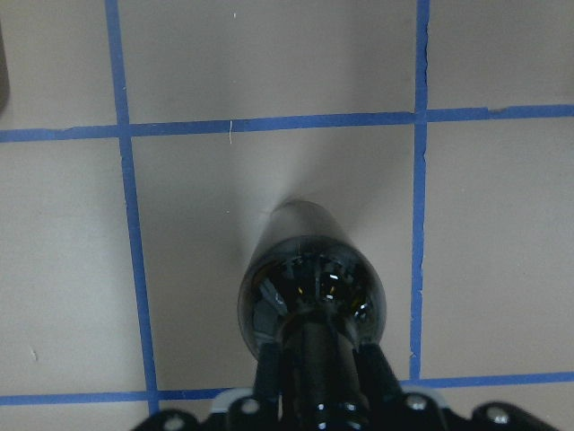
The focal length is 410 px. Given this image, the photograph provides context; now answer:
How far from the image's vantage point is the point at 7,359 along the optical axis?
1.234 feet

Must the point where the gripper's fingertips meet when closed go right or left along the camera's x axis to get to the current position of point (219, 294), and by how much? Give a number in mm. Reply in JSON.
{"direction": "left", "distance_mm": 75}

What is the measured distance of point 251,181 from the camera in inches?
13.65

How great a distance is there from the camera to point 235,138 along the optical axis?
1.116ft

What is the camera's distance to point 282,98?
0.334 m

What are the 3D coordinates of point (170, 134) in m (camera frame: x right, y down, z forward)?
(-0.099, -0.064, 0.339)

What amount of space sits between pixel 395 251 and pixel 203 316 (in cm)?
17.8

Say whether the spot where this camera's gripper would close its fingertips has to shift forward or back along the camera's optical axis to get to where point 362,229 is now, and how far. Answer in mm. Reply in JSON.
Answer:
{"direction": "forward", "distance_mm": 195}

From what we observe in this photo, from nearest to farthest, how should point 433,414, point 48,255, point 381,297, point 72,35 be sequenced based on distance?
point 433,414 → point 381,297 → point 72,35 → point 48,255

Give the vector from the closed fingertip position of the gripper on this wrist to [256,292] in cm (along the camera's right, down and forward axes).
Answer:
(-2.7, -2.4, 3.0)

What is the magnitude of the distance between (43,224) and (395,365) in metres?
0.334

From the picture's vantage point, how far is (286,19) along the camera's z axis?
32.3cm

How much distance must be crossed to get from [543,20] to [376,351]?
0.314m

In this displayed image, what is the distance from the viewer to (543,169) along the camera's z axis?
345 millimetres

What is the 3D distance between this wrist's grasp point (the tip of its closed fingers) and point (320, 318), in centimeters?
1.9

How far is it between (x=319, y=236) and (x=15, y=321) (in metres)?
0.320

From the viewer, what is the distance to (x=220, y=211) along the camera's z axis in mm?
351

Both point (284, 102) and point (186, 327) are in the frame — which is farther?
point (186, 327)

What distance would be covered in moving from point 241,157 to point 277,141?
33 mm

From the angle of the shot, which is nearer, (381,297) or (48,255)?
(381,297)

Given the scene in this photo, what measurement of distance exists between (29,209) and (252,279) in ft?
0.848

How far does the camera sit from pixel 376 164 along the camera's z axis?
13.55 inches

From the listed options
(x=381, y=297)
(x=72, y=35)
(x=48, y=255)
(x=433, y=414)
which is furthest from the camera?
(x=48, y=255)

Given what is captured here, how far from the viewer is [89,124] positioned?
33.8cm

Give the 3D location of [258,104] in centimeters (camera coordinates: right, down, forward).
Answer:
(-2.7, -8.7, 33.5)

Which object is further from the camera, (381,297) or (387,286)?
(387,286)

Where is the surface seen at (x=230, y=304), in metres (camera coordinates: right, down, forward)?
(-0.055, 0.081, 0.367)
